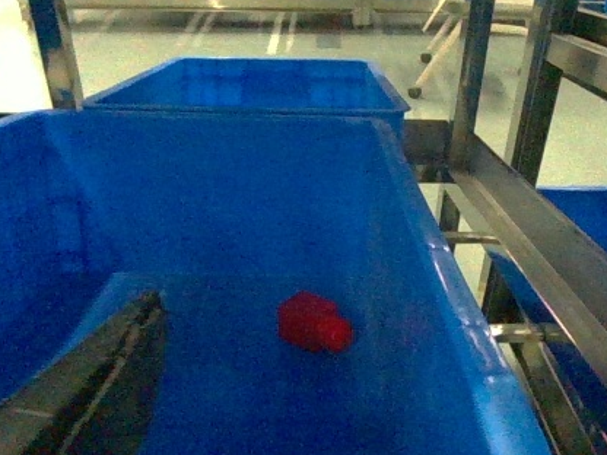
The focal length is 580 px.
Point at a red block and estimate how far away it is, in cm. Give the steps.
Location: (312, 321)
Edge pixels: (277, 309), (352, 339)
Apparent size = sqrt((352 - 277)**2 + (339 - 309)**2) = 81 px
Physical size ~ 6.5 cm
Depth = focal length * physical size / apparent size = 580 * 6.5 / 81 = 46.5 cm
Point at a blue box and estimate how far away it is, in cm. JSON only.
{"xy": [511, 435], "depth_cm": 16.3}
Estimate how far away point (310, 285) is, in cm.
55.4
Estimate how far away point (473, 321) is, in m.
0.227
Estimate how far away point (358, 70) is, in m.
0.981
